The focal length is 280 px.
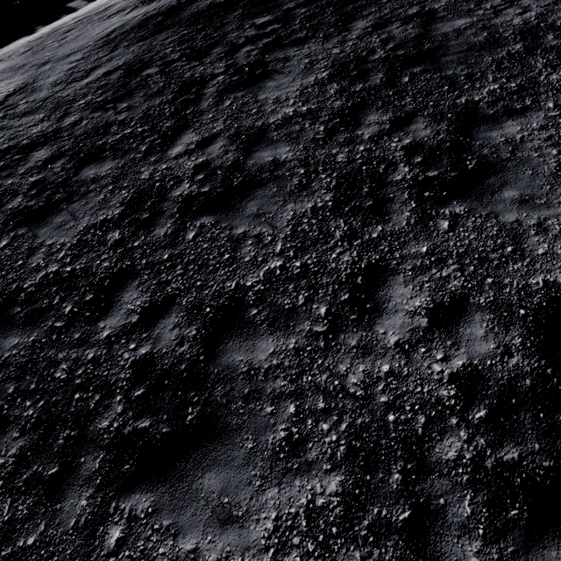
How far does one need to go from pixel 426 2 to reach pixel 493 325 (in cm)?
931

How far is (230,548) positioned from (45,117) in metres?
11.3

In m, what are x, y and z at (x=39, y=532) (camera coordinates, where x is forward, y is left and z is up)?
(3.26, 2.81, -2.93)

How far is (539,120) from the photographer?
5.03 m

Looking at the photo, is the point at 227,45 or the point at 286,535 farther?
the point at 227,45

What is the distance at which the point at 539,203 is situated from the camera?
166 inches

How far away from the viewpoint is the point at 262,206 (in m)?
5.07

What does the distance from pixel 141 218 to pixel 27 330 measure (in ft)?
8.58

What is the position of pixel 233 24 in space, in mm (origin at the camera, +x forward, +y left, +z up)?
(9133, 1527, 8319)

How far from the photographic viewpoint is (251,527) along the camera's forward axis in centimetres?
294

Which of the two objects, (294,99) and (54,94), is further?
(54,94)

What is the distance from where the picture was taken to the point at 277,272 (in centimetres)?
435

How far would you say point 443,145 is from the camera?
5.10 metres

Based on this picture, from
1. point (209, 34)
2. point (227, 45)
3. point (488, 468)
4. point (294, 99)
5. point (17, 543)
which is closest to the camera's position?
point (488, 468)

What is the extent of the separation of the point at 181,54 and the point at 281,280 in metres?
8.93

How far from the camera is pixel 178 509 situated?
3.12m

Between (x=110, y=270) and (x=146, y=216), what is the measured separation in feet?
4.04

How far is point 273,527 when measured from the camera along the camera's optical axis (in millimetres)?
2908

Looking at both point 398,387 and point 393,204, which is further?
point 393,204

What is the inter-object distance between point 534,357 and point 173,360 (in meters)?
4.49

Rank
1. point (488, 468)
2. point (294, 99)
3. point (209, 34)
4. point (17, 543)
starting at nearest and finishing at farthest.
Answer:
point (488, 468) → point (17, 543) → point (294, 99) → point (209, 34)

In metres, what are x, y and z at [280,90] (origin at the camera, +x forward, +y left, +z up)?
(6.84, -0.01, 4.63)

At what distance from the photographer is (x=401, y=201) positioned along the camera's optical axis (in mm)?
4641
